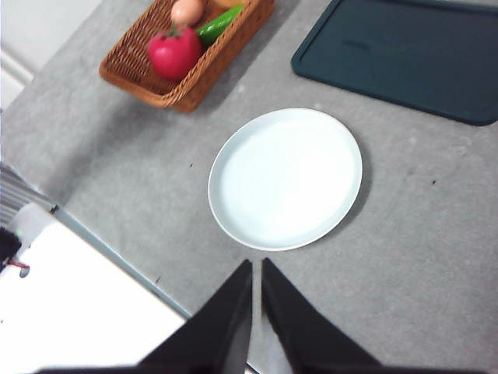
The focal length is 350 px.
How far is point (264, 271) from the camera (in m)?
0.109
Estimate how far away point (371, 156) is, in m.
0.401
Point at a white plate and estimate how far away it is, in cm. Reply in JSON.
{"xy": [285, 178], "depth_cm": 42.3}
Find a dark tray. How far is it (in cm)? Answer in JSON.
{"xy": [405, 58], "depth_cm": 43.7}
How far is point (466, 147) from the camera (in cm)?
36.9
